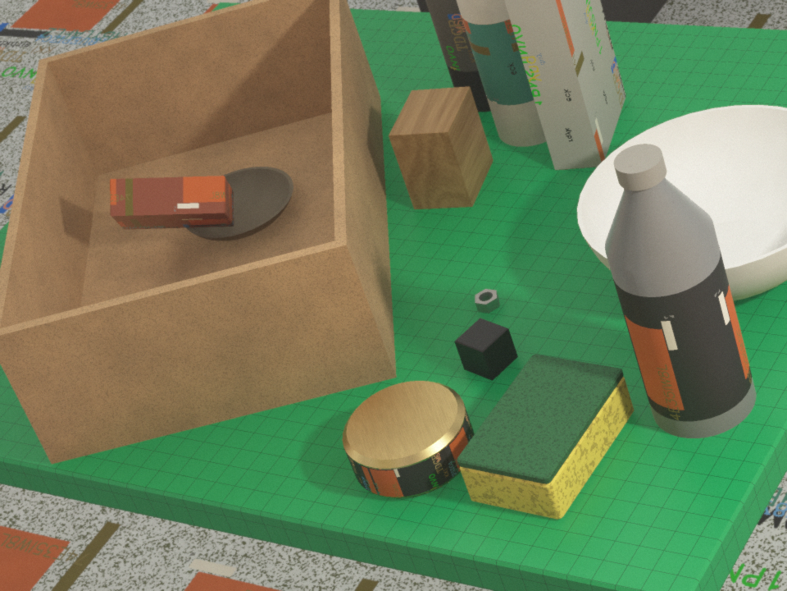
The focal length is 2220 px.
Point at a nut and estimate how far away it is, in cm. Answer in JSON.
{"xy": [487, 300], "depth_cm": 159.6}
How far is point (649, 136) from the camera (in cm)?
160.6
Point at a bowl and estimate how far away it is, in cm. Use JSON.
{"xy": [252, 203], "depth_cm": 179.1}
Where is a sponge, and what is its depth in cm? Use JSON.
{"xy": [546, 436], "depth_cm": 141.6}
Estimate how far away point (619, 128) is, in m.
1.74
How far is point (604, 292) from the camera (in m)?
1.58
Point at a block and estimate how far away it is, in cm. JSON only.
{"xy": [441, 148], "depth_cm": 168.0}
